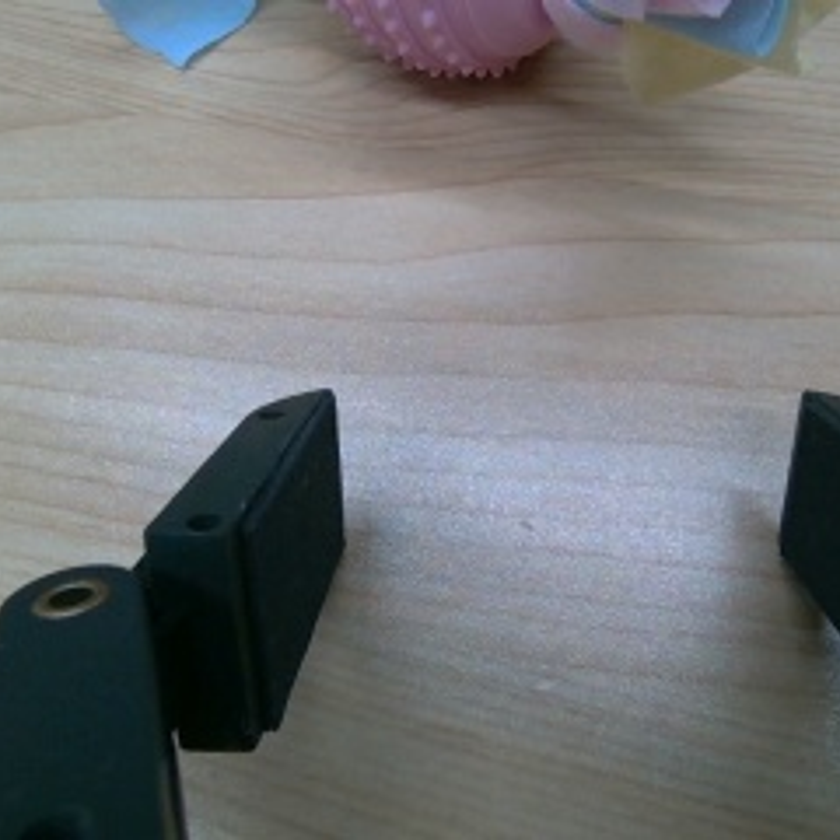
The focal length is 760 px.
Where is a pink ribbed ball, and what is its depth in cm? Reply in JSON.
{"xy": [446, 36], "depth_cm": 13.1}
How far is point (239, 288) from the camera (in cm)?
12.7
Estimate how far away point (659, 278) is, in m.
0.128
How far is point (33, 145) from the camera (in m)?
0.144
